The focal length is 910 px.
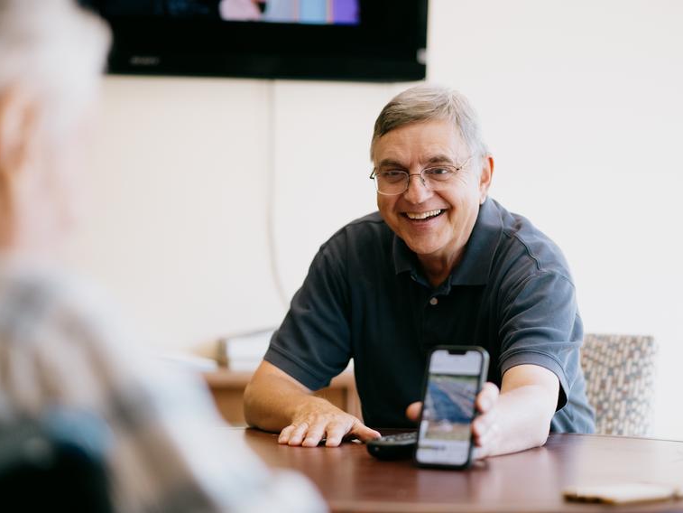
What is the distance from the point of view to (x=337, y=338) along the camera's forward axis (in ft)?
6.56

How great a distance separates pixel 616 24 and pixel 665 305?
2.93 feet

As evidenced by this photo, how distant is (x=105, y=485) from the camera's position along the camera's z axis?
0.60 metres

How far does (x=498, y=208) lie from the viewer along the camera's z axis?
81.2 inches

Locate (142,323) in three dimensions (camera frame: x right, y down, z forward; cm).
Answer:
(-57, 19, 261)

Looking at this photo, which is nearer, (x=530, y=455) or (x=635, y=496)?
(x=635, y=496)

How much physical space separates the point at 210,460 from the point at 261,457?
79cm

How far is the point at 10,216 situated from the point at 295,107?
2.03m

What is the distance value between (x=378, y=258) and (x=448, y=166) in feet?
0.90

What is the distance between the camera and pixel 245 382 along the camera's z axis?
238cm

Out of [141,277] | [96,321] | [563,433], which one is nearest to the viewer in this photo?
[96,321]

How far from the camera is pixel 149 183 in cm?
264

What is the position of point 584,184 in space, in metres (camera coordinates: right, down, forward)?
(0.76, -0.22, 2.88)

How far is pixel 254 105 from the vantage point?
268 centimetres

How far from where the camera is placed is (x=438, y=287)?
1.95 m

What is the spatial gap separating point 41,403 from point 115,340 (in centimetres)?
7

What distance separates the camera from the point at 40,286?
637 millimetres

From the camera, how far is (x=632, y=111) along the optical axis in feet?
9.53

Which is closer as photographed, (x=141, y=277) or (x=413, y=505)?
(x=413, y=505)

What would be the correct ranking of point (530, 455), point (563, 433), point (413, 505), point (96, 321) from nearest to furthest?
point (96, 321)
point (413, 505)
point (530, 455)
point (563, 433)

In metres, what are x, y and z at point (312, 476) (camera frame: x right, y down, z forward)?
(-0.04, 0.30, 1.24)

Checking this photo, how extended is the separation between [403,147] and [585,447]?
0.70 m

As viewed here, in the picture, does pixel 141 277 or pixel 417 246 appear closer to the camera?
pixel 417 246
